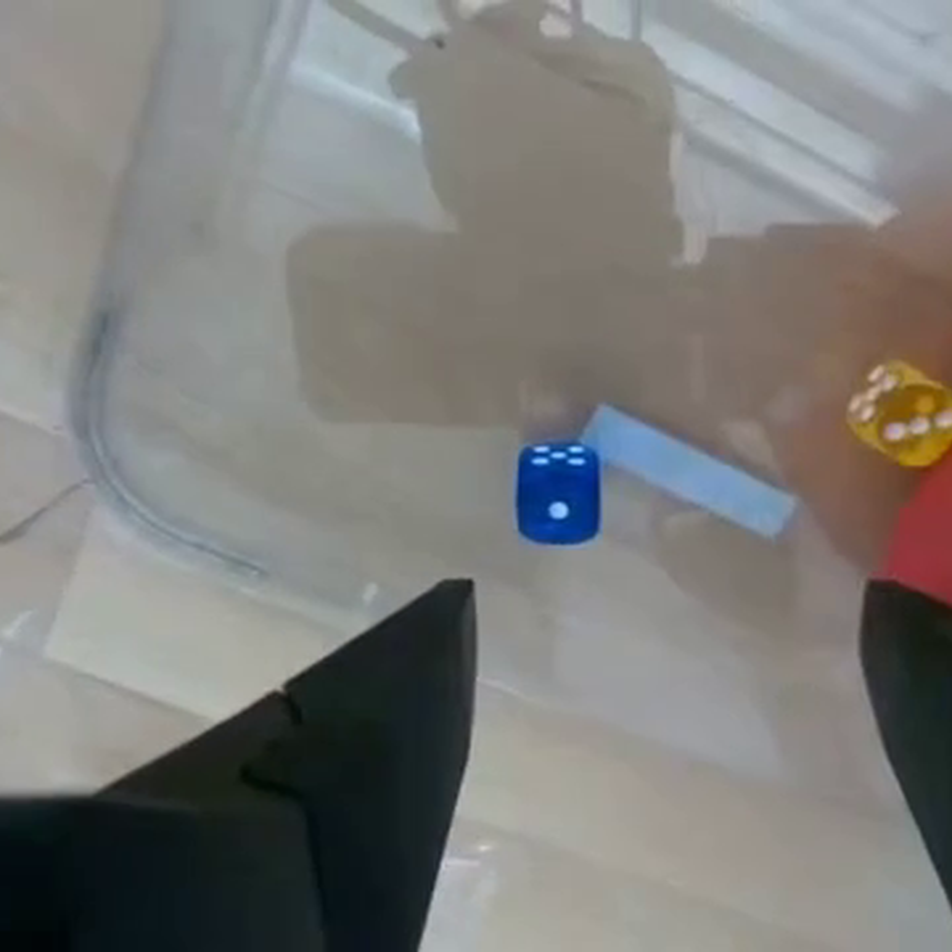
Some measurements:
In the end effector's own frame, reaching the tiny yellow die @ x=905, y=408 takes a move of four centimetres to the right, one centimetre up and five centimetres forward.
